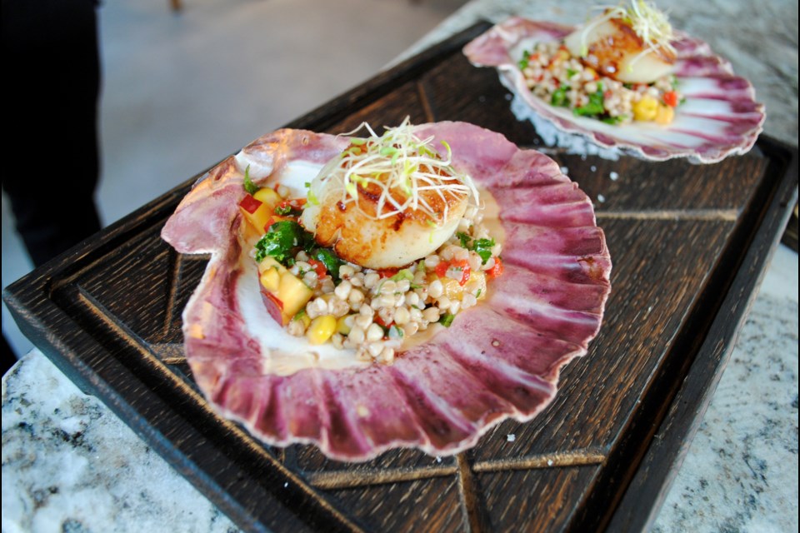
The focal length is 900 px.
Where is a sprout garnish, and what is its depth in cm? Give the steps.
Pixel: (398, 171)
Edges: (337, 165), (473, 185)
Size in the image = √((473 − 337)² + (185 − 165)²) = 137 px
Actual size ≈ 3.9 cm
Distance from the camera = focal length × actual size / size in the image = 900 × 3.9 / 137 = 25.6 cm
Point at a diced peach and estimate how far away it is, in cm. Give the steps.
Pixel: (292, 295)
Edges: (287, 322), (292, 274)
Size in the image = √((292 − 287)² + (322 − 274)²) = 48 px
Actual size ≈ 1.3 cm
Distance from the camera = focal length × actual size / size in the image = 900 × 1.3 / 48 = 24.4 cm
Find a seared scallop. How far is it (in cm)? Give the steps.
Pixel: (386, 201)
Edges: (301, 221), (471, 181)
Size in the image = √((471 − 301)² + (221 − 181)²) = 175 px
Actual size ≈ 4.9 cm
Distance from the camera = focal length × actual size / size in the image = 900 × 4.9 / 175 = 25.2 cm
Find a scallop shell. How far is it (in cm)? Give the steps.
Pixel: (436, 369)
Edges: (186, 342), (609, 286)
Size in the image = √((609 − 186)² + (342 − 286)²) = 427 px
Actual size ≈ 11.4 cm
Distance from the camera = focal length × actual size / size in the image = 900 × 11.4 / 427 = 24.0 cm
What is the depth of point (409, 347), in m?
0.244
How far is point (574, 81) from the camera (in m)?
0.337
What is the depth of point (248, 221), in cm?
26.3
